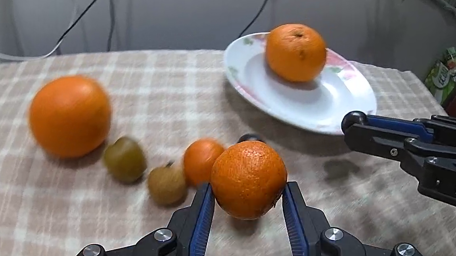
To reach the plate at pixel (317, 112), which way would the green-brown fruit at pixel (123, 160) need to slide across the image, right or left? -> right
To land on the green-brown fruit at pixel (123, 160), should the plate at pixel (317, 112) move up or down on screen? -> down
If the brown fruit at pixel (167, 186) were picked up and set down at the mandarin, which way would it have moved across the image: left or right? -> right
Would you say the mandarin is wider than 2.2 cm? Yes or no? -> yes
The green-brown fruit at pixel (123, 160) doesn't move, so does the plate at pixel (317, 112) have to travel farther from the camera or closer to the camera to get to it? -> closer
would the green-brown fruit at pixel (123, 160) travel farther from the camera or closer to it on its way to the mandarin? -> closer
